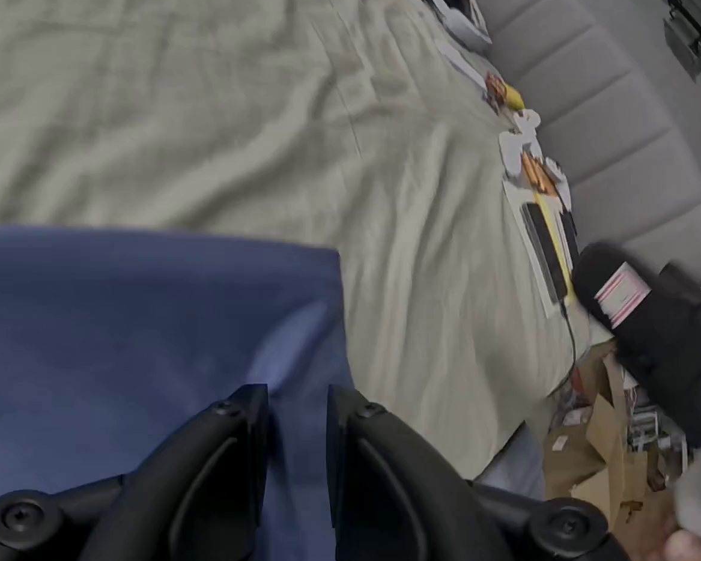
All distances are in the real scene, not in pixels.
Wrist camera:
[request] how far the point at (107, 60) from the point at (81, 95)
[reply] About 3.6 cm.
[request] distance camera the point at (525, 146)
[reply] About 52.2 cm.
[request] How far is the point at (73, 241) from where the picture was taken?
[reply] About 10.6 cm.
[request] the depth at the point at (81, 95)?
[reply] About 12.4 cm.
[request] How far is the point at (278, 48) from where the picture was taken?
[reply] About 24.0 cm.
[request] Which of the point at (569, 201) and the point at (356, 278) is the camera farther from?
[reply] The point at (569, 201).
[request] Estimate how far from the lens the point at (107, 60) is.
[reply] About 13.7 cm.
